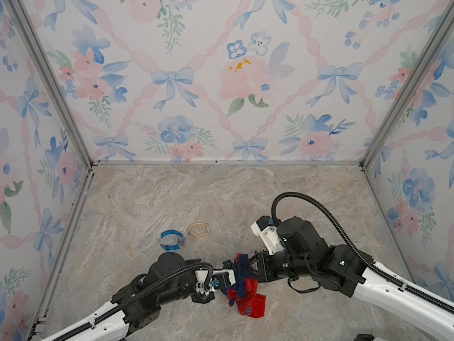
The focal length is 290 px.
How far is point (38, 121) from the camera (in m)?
0.928
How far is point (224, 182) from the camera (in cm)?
117.6
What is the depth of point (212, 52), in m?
0.923
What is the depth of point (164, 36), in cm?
88.8
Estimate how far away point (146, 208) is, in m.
1.090
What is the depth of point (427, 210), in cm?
92.7
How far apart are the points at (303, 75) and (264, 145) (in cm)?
31.6
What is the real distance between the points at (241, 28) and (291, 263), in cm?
69.6
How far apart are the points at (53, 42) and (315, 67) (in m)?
0.830
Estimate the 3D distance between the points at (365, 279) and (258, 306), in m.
0.425
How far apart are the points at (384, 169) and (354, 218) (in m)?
0.275
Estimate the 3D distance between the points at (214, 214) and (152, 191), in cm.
26.8
